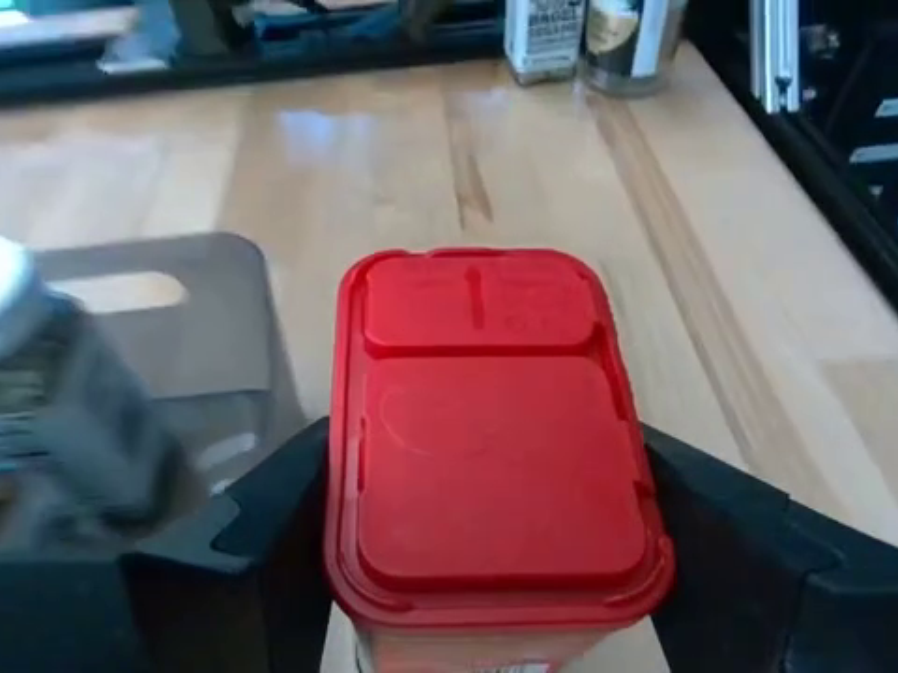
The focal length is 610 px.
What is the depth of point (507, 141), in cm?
37.7
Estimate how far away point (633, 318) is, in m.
0.28
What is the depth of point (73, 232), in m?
0.35
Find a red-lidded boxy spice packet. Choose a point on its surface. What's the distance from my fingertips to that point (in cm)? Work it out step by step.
Where the fingertips would meet: at (465, 449), depth ≈ 11.0 cm
Red-lidded boxy spice packet: at (489, 430), depth ≈ 8.5 cm
Ahead = object depth − fingertip depth = 8.5 − 11.0 = -2.5 cm
Right of the fingertips ≈ 0.1 cm
Down from the fingertips ≈ -0.7 cm
Distance = √(ahead² + right² + down²) = √((-2.5)² + 0.1² + (-0.7)²) = 2.6 cm
